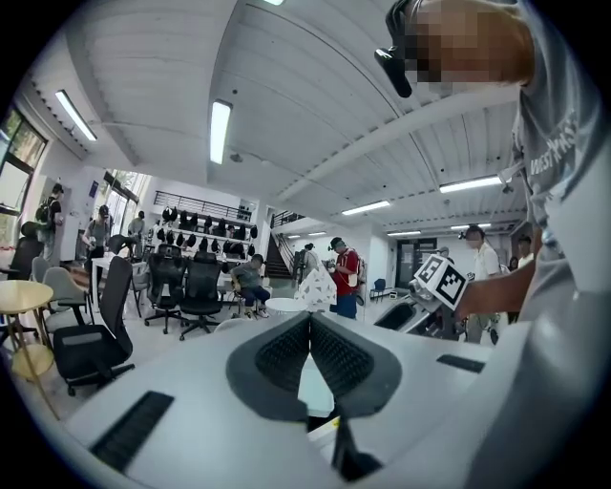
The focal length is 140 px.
[request] How far from the camera would you say point x=222, y=119 is? Report lengths in m. Answer in a sentence.
[reply] The estimated depth of point x=222, y=119 from the camera is 1.11 meters.
[request] How far from the camera would you say point x=323, y=128 is? Report lengths in m. Answer in a sentence.
[reply] The estimated depth of point x=323, y=128 from the camera is 1.60 meters.
[request] How far from the camera would you say point x=386, y=166 is? Report lengths in m. Answer in a sentence.
[reply] The estimated depth of point x=386, y=166 from the camera is 2.13 meters.
[request] How far from the camera would you say point x=417, y=228 is? Report lengths in m. Answer in a sentence.
[reply] The estimated depth of point x=417, y=228 from the camera is 4.39 meters.
[request] How far from the camera would you say point x=239, y=170 is? Report lengths in m. Answer in a sentence.
[reply] The estimated depth of point x=239, y=170 from the camera is 2.70 meters.
[request] How far from the camera would you say point x=324, y=153 is? Report lengths in m. Answer in a sentence.
[reply] The estimated depth of point x=324, y=153 from the camera is 2.09 meters.
